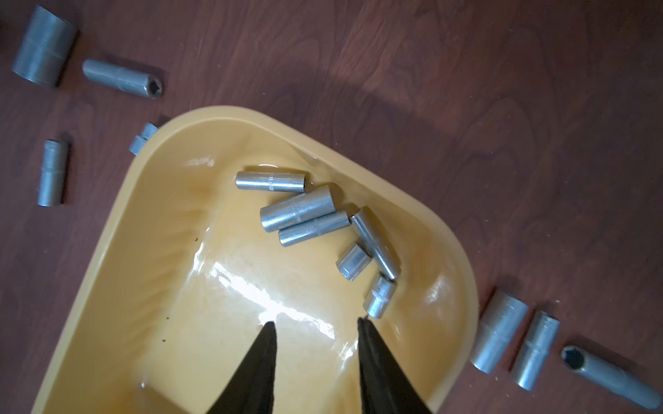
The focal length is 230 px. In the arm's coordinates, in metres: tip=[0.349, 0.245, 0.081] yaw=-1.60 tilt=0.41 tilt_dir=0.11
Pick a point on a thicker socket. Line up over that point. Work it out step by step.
Thicker socket: at (307, 206)
Spot straight below the gripper: (330, 277)
Error right in the picture ≈ -0.014 m
Error up in the picture ≈ 0.047 m
Picture right, in the arm's axes = (cos(yaw), sin(yaw)) = (cos(-1.60), sin(-1.60)) = (-0.029, -1.000)
Picture up, in the arm's axes = (-sin(yaw), cos(yaw)) = (1.000, -0.029)
Move = error right · picture right + error up · picture up = -0.014 · (-0.029, -1.000) + 0.047 · (1.000, -0.029) = (0.047, 0.013) m
Target = tip + move = (0.349, 0.245) + (0.047, 0.013) = (0.396, 0.258) m
Distance to move = √(0.047² + 0.013²) = 0.049 m
Lined up to begin with (within 0.02 m)? 0.049 ≥ 0.02, so no
